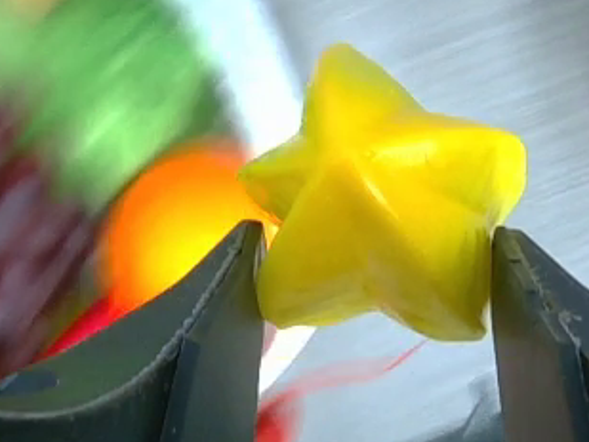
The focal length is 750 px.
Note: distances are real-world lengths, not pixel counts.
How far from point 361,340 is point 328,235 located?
331 mm

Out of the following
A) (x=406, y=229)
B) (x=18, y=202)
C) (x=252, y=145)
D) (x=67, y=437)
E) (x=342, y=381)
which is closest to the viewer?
(x=67, y=437)

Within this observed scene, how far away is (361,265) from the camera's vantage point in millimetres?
135

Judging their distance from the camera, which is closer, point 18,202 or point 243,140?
point 18,202

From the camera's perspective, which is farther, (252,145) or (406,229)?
(252,145)

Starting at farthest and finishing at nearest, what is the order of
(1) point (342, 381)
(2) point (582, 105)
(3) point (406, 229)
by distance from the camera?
1. (1) point (342, 381)
2. (2) point (582, 105)
3. (3) point (406, 229)

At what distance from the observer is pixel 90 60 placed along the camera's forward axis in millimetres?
336

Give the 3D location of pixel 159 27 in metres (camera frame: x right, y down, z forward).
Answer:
(-0.061, -0.088, 0.343)

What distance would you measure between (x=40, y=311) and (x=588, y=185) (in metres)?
0.308

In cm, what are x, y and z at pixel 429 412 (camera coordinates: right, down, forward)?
(8.5, 11.8, 46.9)

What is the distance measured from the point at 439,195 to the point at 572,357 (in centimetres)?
5.2

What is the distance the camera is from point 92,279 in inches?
13.09

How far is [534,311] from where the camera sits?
0.102 meters

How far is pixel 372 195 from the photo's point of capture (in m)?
0.127

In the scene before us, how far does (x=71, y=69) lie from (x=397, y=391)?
267mm

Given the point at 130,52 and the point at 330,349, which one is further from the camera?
the point at 330,349

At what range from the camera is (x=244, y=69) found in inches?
14.19

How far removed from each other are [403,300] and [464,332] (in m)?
0.014

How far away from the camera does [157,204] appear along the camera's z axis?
1.045ft

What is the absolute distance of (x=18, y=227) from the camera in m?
0.317

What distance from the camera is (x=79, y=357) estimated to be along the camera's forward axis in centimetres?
8.9

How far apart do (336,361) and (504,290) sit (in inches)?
13.41

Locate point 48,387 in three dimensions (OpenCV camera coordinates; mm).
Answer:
(-23, 16, 76)
